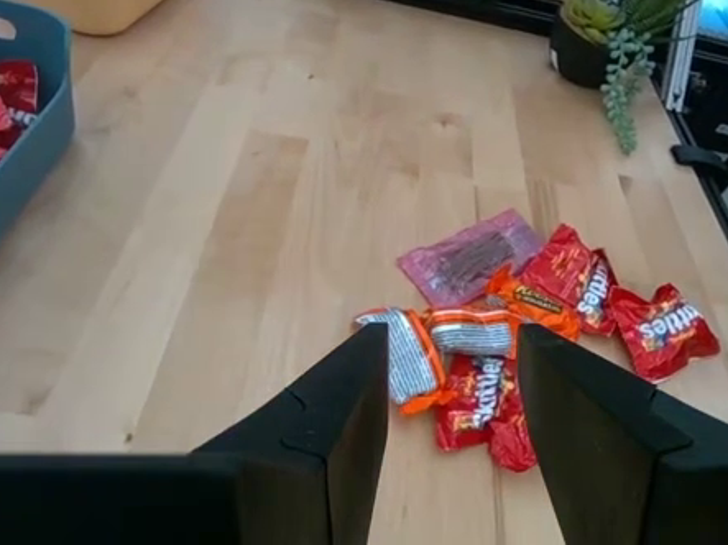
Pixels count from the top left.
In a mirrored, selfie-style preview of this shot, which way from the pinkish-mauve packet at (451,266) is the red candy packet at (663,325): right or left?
left
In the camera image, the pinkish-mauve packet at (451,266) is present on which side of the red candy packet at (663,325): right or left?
left
